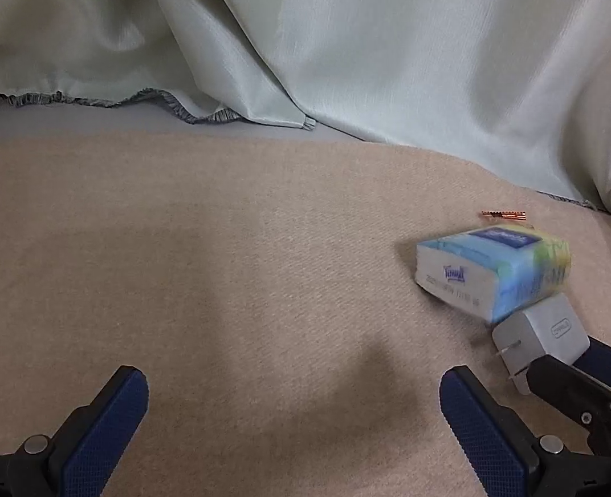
(1) Which of the surface at x=205, y=166 and the surface at x=545, y=150 is at the front, depth-wise?
Solution: The surface at x=205, y=166 is nearer the lens.
(2) Along the viewing direction, how far away is the surface at x=31, y=47 in cm?
Solution: The camera is 17.9cm from the surface at x=31, y=47.
(3) is the surface at x=46, y=117 closer than 34cm to the camera
Solution: yep
(4) From where this photo was taken, how far away is the surface at x=233, y=360 in cm?
Solution: Around 12.9cm.
(5) How far off is the surface at x=293, y=245 from whoever took this picture in cm?
Solution: Approximately 17.1cm.
(6) For the log: distance between the surface at x=545, y=150 and the surface at x=46, y=117 in cm?
Solution: Around 46.1cm, point to point.
(7) Let me check the distance from the surface at x=293, y=245 to the surface at x=205, y=166. In cm, please.
Solution: About 7.7cm.
(8) Give the 3D distance separating the surface at x=167, y=496 and the surface at x=233, y=360. In cm, please.
Solution: It's about 5.9cm.
